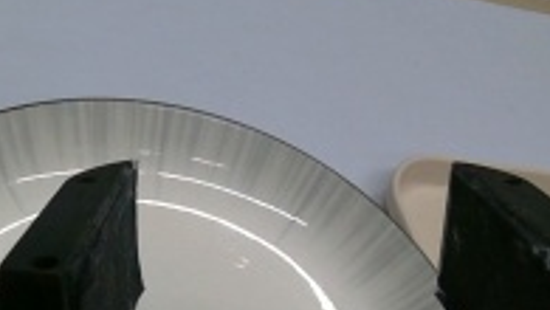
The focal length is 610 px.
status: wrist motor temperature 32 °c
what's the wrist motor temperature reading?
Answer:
the wrist motor is at 32 °c.
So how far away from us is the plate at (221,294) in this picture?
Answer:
7.8 inches
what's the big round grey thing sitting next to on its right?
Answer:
a beige dish or tray
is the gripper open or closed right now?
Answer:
it's open, with a wide gap between the fingers.
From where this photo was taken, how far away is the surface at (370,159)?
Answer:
11.4 inches
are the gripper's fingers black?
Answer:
yes, both of the gripper's fingers are black.
